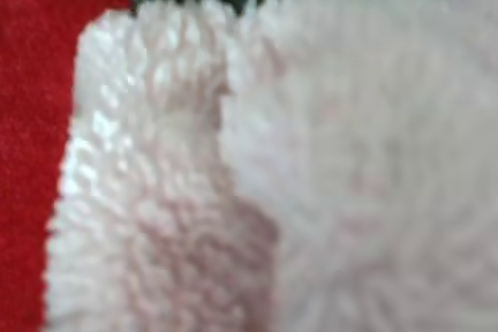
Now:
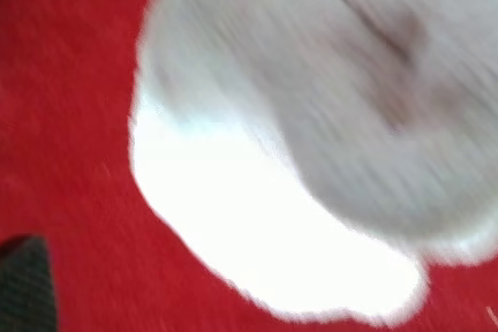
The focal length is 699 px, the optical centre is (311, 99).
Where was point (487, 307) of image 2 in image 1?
out of view
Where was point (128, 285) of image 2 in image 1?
out of view
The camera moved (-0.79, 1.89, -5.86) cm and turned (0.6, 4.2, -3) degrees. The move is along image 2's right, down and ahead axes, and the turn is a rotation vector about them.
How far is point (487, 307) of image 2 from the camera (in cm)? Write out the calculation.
In image 1: out of view, so can't triangulate
Depth ≈ 21.0 cm
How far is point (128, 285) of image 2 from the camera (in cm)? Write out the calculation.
In image 1: out of view, so can't triangulate
Depth ≈ 22.7 cm
